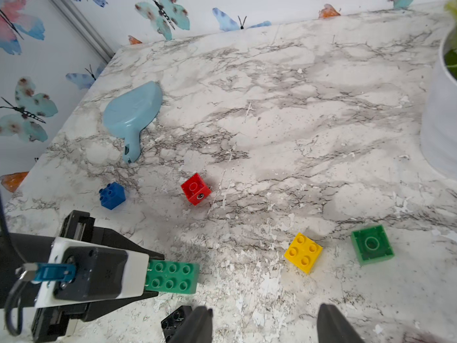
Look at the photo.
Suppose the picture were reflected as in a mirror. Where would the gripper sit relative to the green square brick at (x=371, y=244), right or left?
right

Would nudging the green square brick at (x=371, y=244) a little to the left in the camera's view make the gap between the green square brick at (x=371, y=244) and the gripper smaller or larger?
smaller

